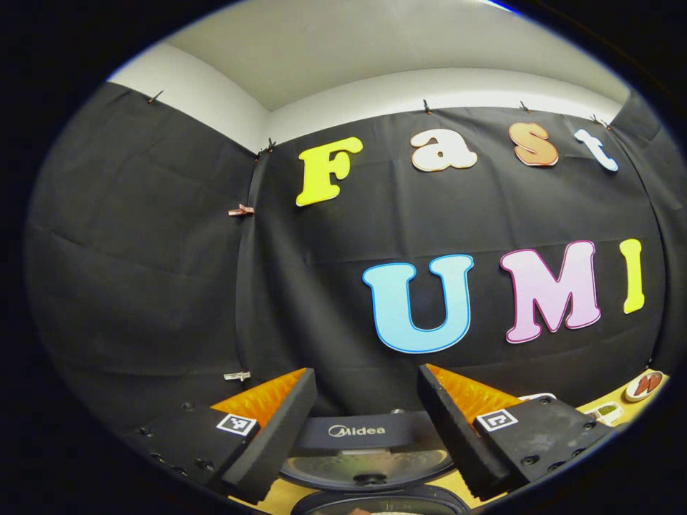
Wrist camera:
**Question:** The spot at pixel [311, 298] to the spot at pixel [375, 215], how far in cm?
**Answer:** roughly 39.2 cm

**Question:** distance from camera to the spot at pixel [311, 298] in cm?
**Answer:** roughly 77.1 cm

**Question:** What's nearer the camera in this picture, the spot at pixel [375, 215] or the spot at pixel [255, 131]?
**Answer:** the spot at pixel [375, 215]

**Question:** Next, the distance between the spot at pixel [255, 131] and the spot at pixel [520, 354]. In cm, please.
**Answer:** roughly 174.0 cm

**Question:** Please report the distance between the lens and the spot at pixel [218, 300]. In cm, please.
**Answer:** roughly 74.4 cm

